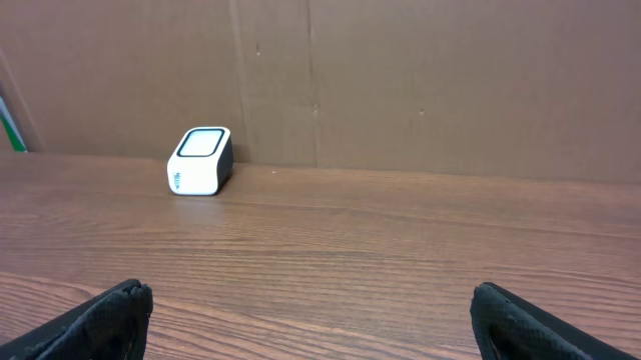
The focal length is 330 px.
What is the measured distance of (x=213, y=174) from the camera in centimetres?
54.7

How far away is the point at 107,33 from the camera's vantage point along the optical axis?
666mm

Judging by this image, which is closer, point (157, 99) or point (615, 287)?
point (615, 287)

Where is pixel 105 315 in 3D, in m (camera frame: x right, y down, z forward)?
(-0.050, 0.032, 0.076)

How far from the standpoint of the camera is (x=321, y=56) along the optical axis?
0.570 meters

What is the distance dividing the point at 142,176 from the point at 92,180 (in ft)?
0.330

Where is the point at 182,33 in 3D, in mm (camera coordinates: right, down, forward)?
(-258, -278, 617)

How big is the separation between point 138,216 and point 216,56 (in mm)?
325

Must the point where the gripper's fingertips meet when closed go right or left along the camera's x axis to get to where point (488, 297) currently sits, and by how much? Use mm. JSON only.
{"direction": "right", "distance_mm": 46}

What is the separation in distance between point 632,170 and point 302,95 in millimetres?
565

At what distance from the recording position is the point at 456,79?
532mm

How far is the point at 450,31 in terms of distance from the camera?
0.504m

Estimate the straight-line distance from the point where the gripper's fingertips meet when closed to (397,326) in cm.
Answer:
24.5

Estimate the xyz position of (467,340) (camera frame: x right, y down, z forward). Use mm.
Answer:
(133, 145, 287)

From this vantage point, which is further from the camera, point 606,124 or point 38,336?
point 606,124

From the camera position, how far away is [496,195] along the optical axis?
523mm

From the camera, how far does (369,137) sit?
0.610 m

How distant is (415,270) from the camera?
372mm

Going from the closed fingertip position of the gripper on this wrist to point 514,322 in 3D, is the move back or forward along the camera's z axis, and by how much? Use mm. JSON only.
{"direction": "back", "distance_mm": 20}

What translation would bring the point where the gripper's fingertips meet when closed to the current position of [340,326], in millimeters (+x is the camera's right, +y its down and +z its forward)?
(22, 106, 213)

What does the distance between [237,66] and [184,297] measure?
434 millimetres

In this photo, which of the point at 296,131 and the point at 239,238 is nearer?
the point at 239,238

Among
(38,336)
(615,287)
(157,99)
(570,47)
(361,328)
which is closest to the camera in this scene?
(38,336)

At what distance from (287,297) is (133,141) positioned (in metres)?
0.629

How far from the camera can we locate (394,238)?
0.430 meters

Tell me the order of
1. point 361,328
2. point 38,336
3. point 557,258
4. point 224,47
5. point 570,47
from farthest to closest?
point 224,47
point 570,47
point 557,258
point 361,328
point 38,336

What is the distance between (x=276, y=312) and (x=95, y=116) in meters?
0.728
